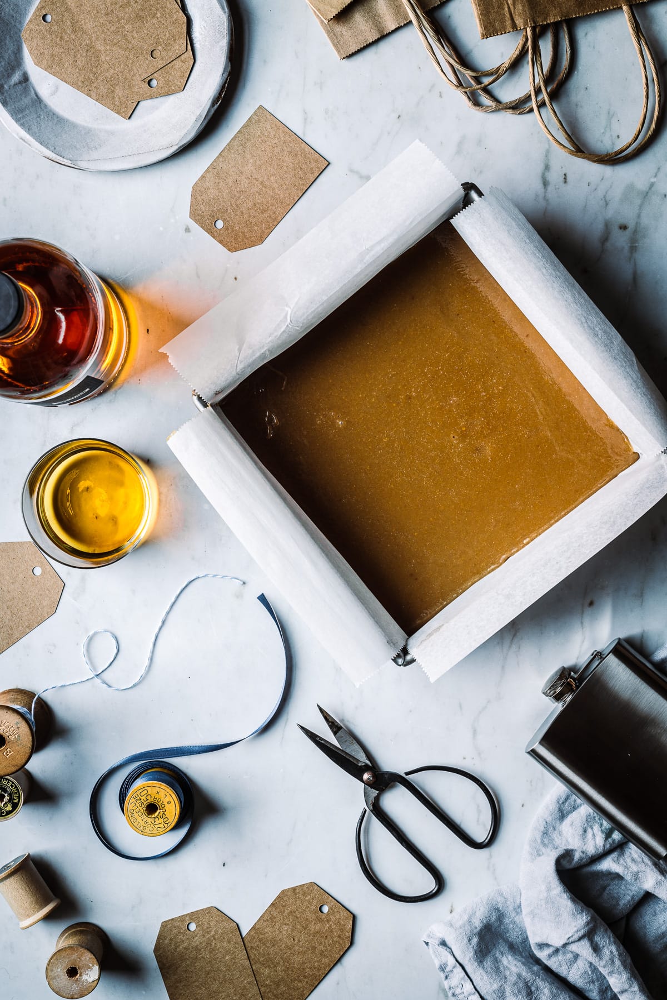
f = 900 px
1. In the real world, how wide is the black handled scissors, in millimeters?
Probably around 73 millimeters.
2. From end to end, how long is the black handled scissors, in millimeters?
About 135 millimeters.
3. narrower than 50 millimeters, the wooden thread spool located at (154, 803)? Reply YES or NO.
YES
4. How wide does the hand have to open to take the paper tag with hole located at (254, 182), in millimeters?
Close to 56 millimeters.
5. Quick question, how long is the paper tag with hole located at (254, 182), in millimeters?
81 millimeters.
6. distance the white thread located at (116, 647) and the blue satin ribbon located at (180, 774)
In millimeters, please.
About 91 millimeters apart.
